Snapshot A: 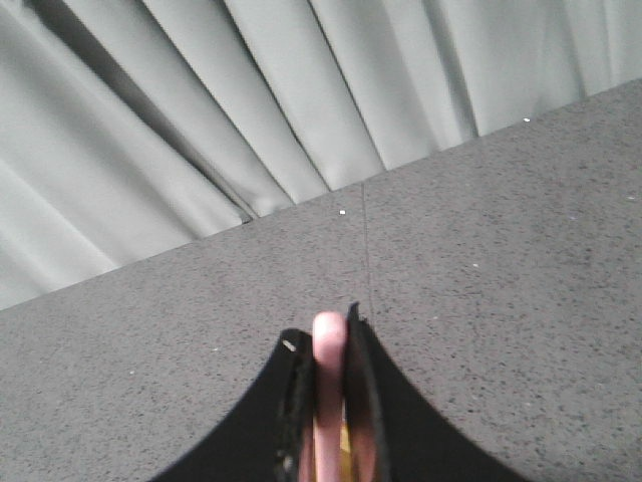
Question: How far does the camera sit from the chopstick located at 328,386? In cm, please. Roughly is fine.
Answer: Approximately 11 cm.

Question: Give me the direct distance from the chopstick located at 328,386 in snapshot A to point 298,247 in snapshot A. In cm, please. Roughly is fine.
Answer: Around 43 cm.

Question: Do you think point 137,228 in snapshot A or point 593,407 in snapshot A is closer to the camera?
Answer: Point 593,407 in snapshot A, it seems.

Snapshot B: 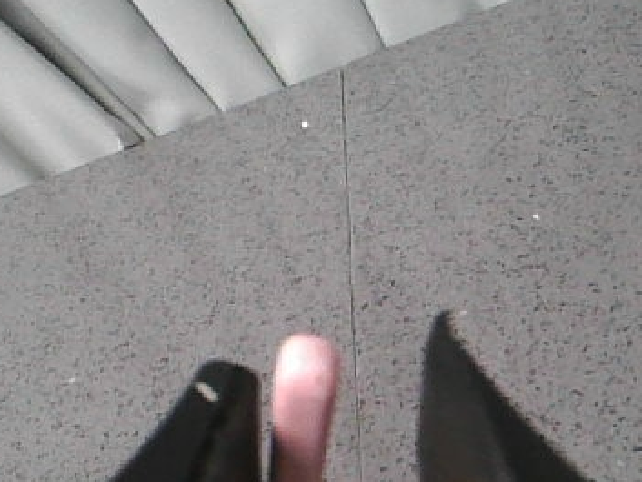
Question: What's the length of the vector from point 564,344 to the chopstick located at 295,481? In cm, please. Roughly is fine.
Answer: About 26 cm, straight-line.

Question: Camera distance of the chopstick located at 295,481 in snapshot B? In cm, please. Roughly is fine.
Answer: Its depth is about 11 cm.

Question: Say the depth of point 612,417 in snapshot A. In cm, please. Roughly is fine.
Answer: About 28 cm.

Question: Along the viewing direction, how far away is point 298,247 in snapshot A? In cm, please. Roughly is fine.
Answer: Maybe 53 cm.

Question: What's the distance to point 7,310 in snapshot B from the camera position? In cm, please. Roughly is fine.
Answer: It's 54 cm away.

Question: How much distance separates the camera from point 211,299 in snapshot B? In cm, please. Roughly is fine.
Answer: Looks like 46 cm.

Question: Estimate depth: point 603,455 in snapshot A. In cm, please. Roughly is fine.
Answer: It's about 26 cm away.

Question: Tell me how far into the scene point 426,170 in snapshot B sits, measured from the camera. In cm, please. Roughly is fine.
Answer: The camera is 46 cm from point 426,170 in snapshot B.

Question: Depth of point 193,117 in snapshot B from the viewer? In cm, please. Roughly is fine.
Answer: Estimated at 60 cm.

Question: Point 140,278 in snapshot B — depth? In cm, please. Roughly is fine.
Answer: Looks like 50 cm.

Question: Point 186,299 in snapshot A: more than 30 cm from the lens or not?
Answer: Yes

